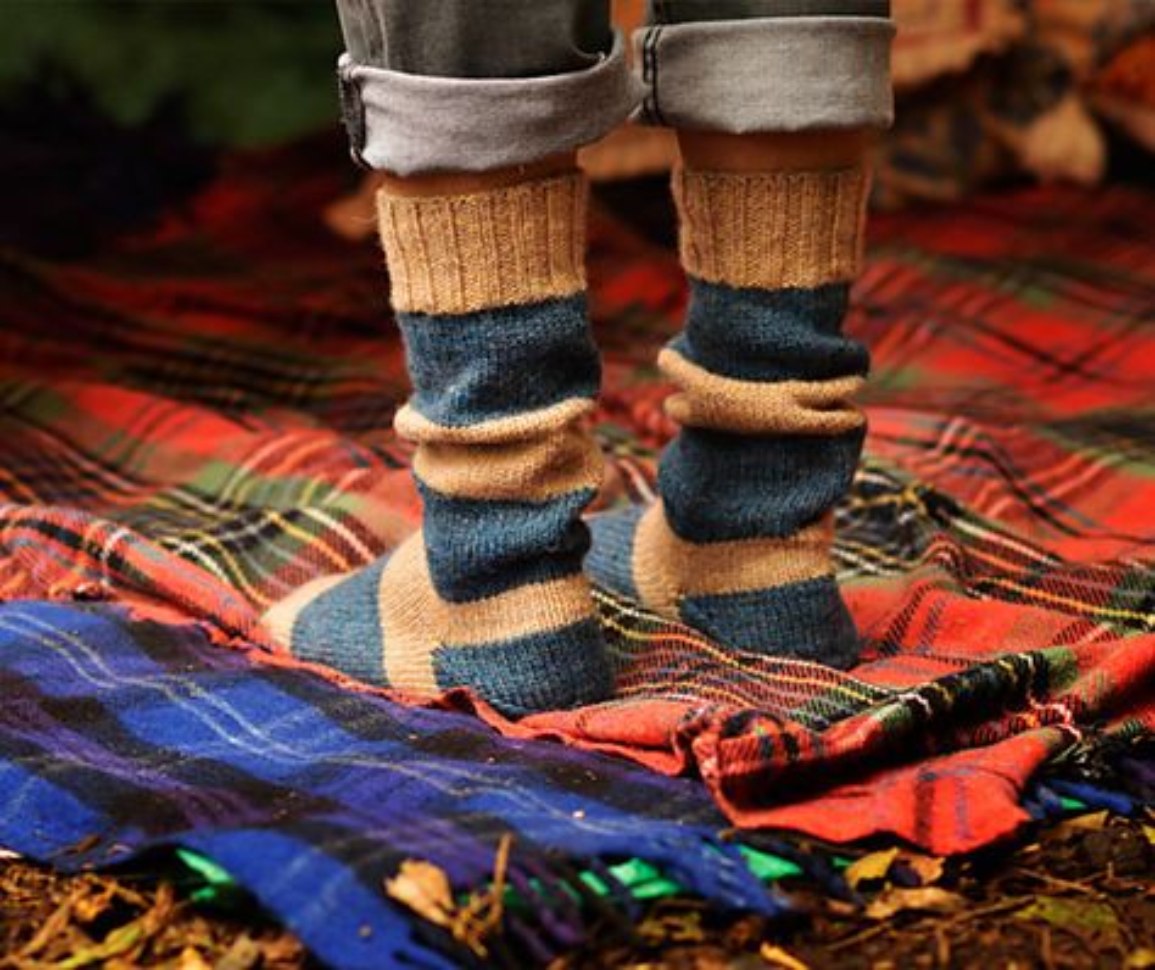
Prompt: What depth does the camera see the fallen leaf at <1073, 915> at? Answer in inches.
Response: About 48.3 in

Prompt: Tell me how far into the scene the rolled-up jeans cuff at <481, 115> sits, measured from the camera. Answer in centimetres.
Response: About 129.5 cm

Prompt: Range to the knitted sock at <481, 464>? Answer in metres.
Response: About 1.359 m

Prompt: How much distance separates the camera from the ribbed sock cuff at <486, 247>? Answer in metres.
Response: About 1.329 m

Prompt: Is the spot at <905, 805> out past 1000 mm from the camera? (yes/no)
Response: Yes

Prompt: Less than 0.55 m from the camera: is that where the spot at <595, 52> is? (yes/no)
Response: No

